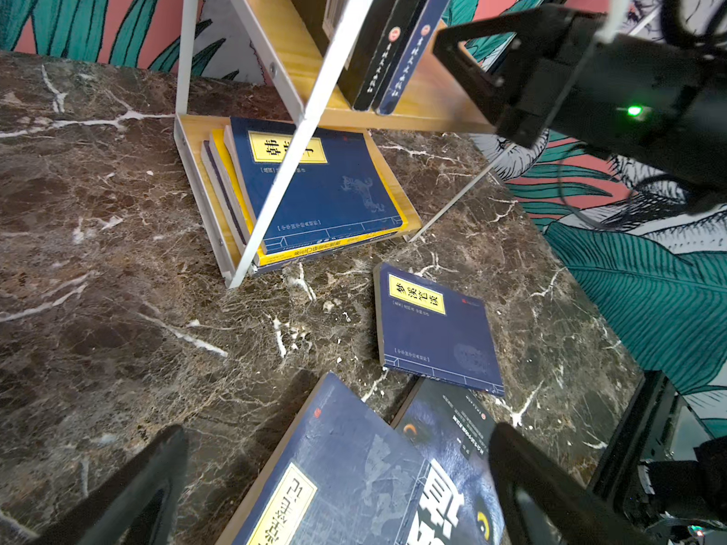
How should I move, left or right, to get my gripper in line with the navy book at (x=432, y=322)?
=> It's right for the navy book at (x=432, y=322).
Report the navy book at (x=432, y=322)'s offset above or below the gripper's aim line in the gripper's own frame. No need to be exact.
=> It's 15cm down in the gripper's frame.
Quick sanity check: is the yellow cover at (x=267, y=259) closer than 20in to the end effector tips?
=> Yes
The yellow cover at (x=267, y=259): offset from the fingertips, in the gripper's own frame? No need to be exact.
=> Go 6cm left, 4cm down and 20cm forward.
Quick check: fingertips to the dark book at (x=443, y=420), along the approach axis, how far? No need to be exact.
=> 17cm.
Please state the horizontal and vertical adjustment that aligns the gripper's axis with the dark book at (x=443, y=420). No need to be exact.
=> Move 12cm right and 21cm down.
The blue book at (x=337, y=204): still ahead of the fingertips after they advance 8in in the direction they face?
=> Yes
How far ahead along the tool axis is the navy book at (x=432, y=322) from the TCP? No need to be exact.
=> Around 26cm to go.
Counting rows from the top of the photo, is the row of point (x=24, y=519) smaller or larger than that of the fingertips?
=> The row number is larger for point (x=24, y=519).
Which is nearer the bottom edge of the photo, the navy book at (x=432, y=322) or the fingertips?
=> The fingertips are nearer the bottom of the photo than the navy book at (x=432, y=322).
